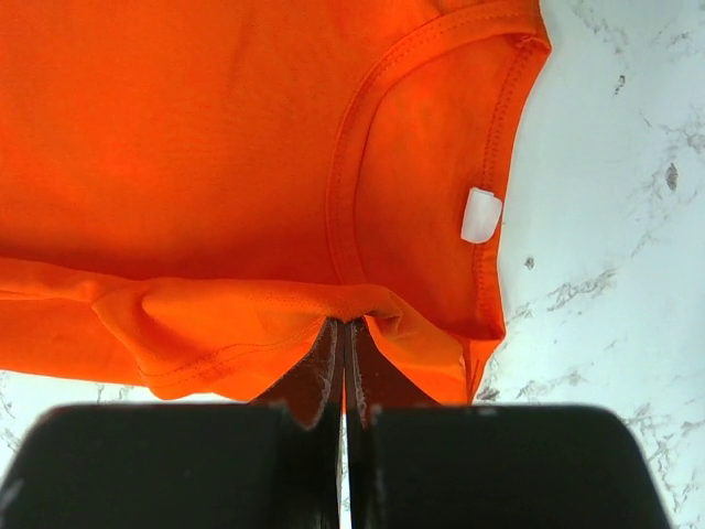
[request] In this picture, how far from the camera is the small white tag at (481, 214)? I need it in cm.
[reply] 21.4 cm
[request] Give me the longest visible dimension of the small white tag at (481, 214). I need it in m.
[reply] 0.026 m
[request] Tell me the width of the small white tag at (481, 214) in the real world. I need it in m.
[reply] 0.017 m
